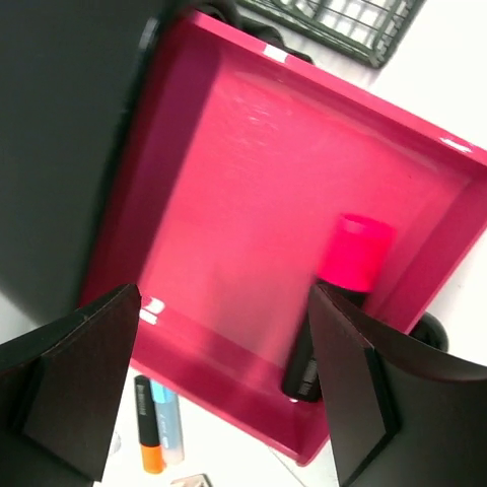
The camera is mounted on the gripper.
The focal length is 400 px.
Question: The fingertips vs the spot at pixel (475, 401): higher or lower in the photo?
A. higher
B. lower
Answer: A.

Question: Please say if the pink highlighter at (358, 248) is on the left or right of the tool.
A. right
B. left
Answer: A.

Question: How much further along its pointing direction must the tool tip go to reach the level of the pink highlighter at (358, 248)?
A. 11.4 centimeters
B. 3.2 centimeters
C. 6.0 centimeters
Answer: B.

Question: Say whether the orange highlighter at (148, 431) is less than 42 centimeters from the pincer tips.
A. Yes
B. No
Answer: A.

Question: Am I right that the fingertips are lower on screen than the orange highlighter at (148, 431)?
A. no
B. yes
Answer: A.

